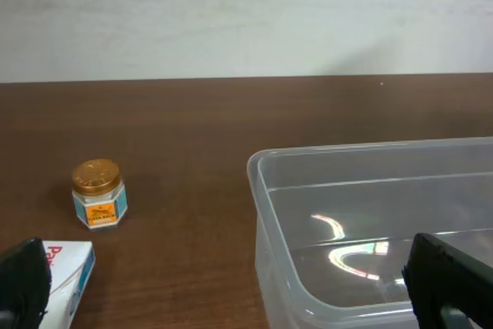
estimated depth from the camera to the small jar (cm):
30.5
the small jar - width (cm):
4.1
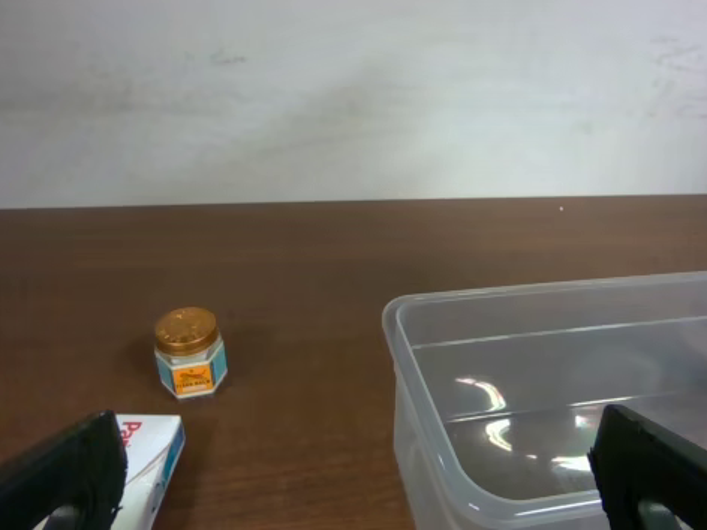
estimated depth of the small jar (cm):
30.5
